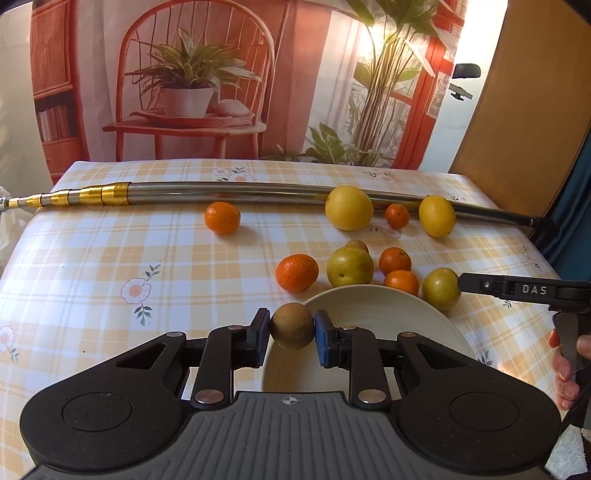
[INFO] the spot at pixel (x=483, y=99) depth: 19.5 inches.
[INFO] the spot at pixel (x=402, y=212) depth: 14.0 inches.
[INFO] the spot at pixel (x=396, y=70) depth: 22.9 inches.
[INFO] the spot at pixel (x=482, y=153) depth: 22.3 inches.
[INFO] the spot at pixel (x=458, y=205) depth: 16.2 inches.
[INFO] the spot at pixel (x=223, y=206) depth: 11.5 inches.
